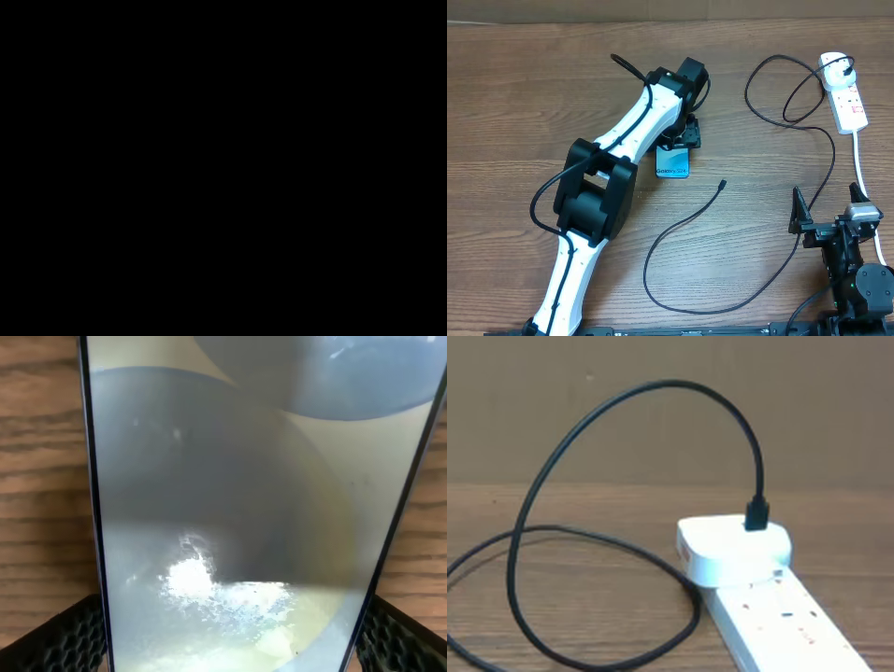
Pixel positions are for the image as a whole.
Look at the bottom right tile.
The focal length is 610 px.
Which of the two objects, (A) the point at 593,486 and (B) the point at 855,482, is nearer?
(A) the point at 593,486

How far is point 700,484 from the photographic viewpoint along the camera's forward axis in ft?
2.132

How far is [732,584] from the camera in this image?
426mm

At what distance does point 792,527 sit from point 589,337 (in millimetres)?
251

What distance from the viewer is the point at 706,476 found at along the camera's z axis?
651mm

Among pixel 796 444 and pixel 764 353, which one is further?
pixel 796 444

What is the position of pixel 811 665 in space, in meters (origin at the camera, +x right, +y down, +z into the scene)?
(0.075, 0.089, 0.366)

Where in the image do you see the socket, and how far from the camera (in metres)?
[781, 633], 0.389 metres

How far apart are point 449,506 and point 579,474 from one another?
14.0cm

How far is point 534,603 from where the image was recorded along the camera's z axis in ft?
1.415

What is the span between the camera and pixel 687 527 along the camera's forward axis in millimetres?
442

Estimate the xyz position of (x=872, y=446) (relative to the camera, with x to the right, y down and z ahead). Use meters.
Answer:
(0.190, -0.056, 0.661)

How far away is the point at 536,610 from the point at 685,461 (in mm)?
270

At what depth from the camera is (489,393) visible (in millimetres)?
579

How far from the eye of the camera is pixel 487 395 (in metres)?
0.579

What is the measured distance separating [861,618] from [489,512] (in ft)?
1.032

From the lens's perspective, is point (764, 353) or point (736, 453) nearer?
point (764, 353)

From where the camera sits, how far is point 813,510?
0.615 m
